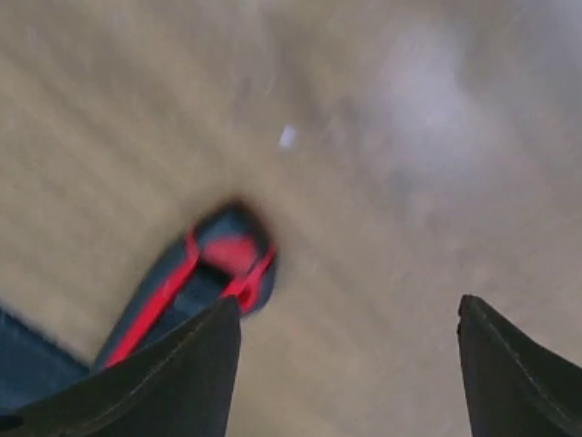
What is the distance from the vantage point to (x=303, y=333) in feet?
0.839

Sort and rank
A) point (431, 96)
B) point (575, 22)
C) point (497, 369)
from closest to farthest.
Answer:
point (497, 369) < point (575, 22) < point (431, 96)

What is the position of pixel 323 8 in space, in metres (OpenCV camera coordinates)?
(0.009, -0.057, 0.164)

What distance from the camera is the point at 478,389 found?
0.116 meters

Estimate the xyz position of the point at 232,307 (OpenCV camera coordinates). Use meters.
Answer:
(-0.013, 0.021, 0.142)

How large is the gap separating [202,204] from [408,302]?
0.088m

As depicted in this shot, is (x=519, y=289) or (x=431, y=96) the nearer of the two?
(x=431, y=96)

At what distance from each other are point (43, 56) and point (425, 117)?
117 mm

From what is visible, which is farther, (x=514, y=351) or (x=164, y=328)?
(x=164, y=328)

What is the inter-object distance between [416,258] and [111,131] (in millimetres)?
114

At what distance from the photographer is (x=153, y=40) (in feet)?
0.592

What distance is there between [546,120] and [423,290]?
0.084 metres

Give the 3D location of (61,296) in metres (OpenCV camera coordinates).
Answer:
(-0.097, 0.033, 0.267)

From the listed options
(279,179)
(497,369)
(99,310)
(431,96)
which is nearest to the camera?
(497,369)

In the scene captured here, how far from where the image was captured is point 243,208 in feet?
0.705

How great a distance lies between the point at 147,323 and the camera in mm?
236

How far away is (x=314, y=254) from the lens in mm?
225

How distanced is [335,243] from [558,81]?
96 millimetres

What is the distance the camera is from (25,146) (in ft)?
0.708

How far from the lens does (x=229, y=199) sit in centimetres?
21.5

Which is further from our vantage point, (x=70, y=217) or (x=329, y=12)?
(x=70, y=217)

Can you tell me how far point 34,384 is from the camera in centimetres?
31.7

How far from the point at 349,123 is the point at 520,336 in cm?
9.7
